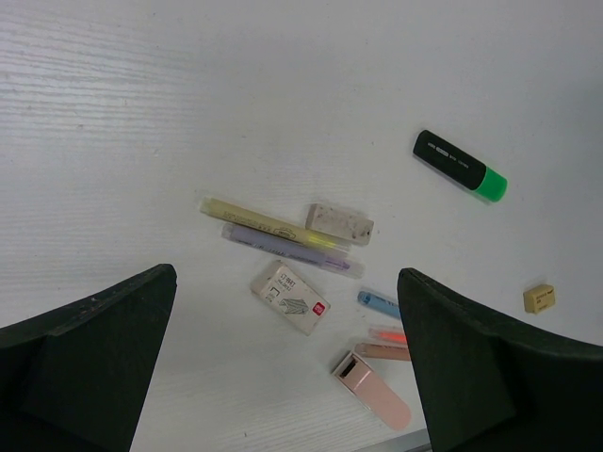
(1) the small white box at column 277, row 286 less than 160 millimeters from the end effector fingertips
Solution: yes
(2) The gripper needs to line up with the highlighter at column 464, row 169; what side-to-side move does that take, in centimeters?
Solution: right by 15.3 centimeters
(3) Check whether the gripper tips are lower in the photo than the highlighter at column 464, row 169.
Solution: yes
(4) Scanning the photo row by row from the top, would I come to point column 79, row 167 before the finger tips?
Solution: yes
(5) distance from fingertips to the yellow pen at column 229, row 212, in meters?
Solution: approximately 0.118 meters
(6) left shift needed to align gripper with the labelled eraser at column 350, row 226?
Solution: no
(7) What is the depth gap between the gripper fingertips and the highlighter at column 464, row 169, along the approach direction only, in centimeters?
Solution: approximately 17.0 centimeters
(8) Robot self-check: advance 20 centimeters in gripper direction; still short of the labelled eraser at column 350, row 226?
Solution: no
